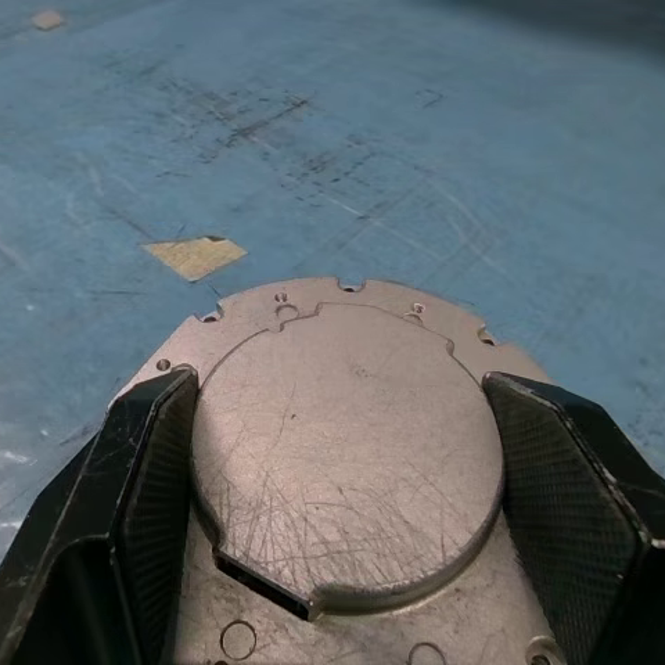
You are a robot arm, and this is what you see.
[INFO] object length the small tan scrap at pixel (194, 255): 28mm
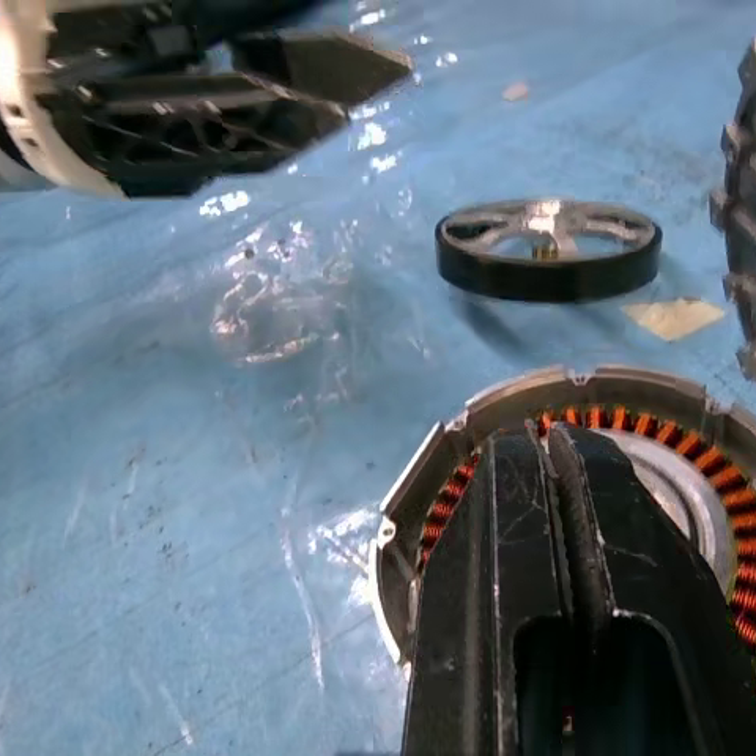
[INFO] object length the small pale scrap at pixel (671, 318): 29mm
